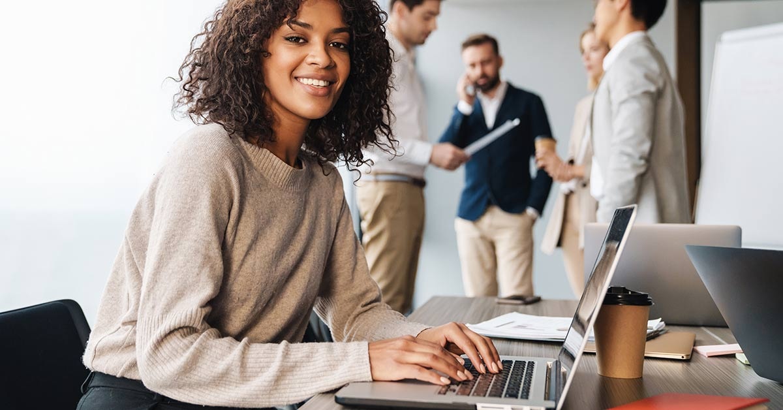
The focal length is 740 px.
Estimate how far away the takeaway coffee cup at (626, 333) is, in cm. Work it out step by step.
Edges: (625, 287), (613, 378)
Real span ~ 12.5 cm
Span in pixels = sqrt((625 - 613)**2 + (378 - 287)**2) = 92 px
Depth = focal length * real span / span in pixels = 740 * 12.5 / 92 = 100.5 cm
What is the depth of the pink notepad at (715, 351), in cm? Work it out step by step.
Edges: (696, 351), (741, 349)
Real span ~ 7.3 cm
Span in pixels = sqrt((741 - 696)**2 + (351 - 349)**2) = 45 px
Depth = focal length * real span / span in pixels = 740 * 7.3 / 45 = 120.0 cm
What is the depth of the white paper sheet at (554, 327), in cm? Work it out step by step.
Edges: (469, 324), (662, 332)
Real span ~ 36.5 cm
Span in pixels = sqrt((662 - 469)**2 + (332 - 324)**2) = 193 px
Depth = focal length * real span / span in pixels = 740 * 36.5 / 193 = 139.9 cm
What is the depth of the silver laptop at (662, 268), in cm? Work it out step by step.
Edges: (585, 241), (741, 246)
Real span ~ 30.3 cm
Span in pixels = sqrt((741 - 585)**2 + (246 - 241)**2) = 156 px
Depth = focal length * real span / span in pixels = 740 * 30.3 / 156 = 143.7 cm
